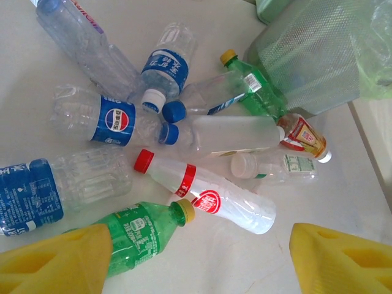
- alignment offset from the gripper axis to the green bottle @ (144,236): left: 5.4cm, down: 11.3cm
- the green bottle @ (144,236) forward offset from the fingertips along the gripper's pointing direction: 10.8cm
